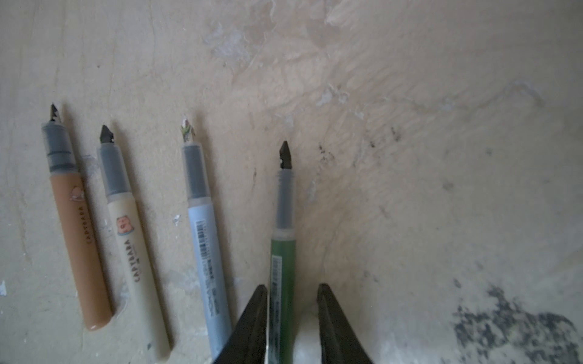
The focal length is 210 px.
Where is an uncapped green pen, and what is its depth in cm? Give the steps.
Position in the image: (284, 246)
Endpoints: (270, 252), (295, 253)
Size in the image = √((295 − 270)² + (253 − 252)²) = 25 px
Real size ≈ 1.2 cm
Distance = focal length × real size / size in the image = 210 × 1.2 / 25 = 10.1 cm
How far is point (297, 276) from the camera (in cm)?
10.2
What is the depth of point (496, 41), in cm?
9.9
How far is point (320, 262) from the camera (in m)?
0.10
